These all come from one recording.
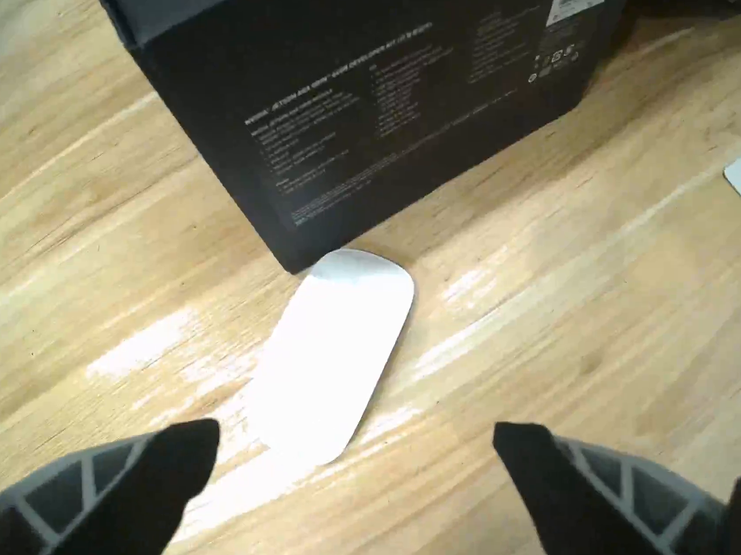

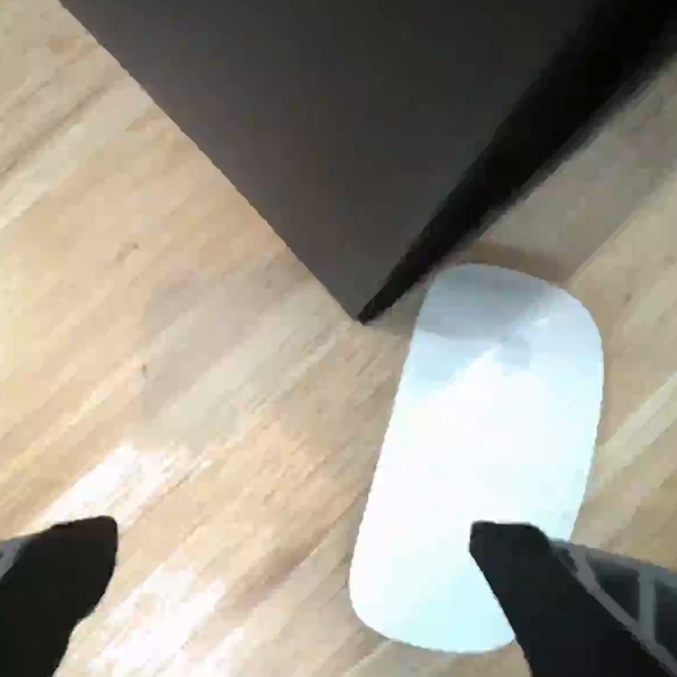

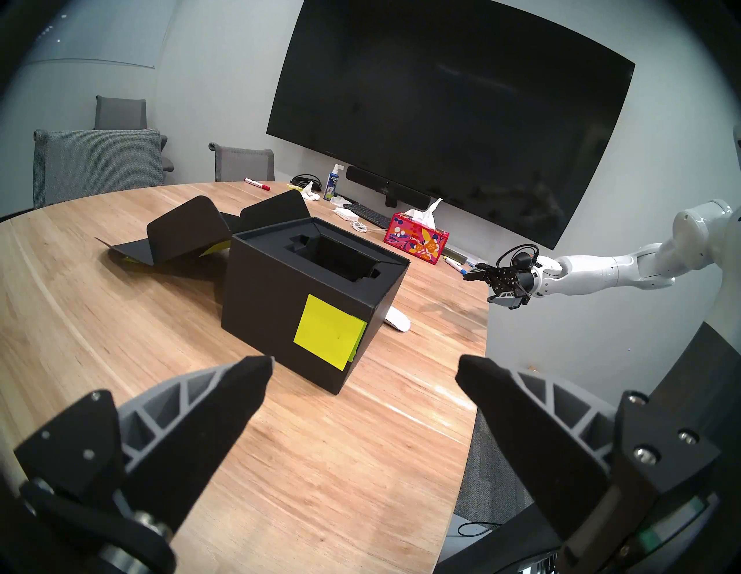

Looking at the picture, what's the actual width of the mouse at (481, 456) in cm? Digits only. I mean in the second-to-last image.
5.8
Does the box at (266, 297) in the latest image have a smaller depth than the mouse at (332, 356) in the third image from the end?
No.
